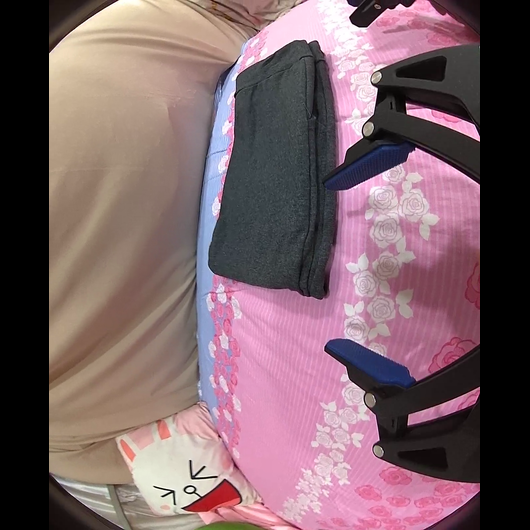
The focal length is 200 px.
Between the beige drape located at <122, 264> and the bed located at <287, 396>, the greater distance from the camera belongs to the beige drape.
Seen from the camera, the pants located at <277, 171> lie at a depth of 19.7 centimetres.
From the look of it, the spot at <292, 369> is 21.3 centimetres from the camera.
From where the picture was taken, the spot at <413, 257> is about 12.1 centimetres away.
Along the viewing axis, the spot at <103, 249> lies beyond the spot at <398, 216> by 13.8 centimetres.
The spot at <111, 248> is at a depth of 27.9 centimetres.
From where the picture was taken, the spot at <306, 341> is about 19.9 centimetres away.
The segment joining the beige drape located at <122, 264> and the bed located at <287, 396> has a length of 34.4 centimetres.
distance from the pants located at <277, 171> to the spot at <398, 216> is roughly 12.6 centimetres
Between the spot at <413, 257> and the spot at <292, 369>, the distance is 17.4 centimetres.
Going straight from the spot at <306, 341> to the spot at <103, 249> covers 35.0 centimetres.
